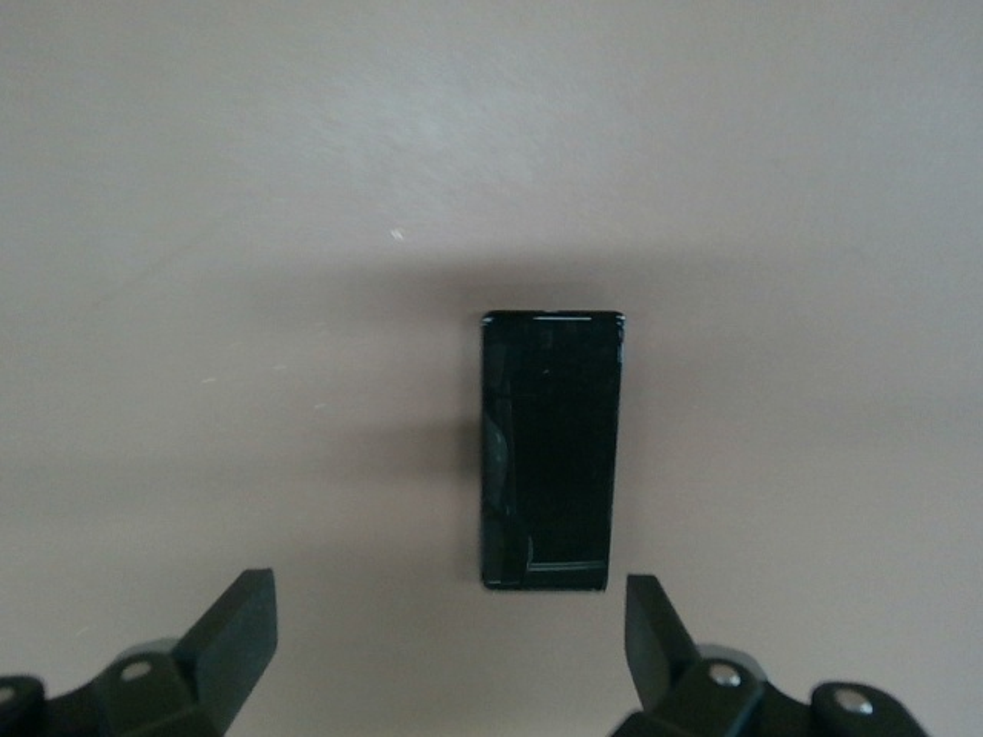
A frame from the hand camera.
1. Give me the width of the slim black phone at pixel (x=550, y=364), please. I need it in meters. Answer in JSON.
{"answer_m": 0.067}
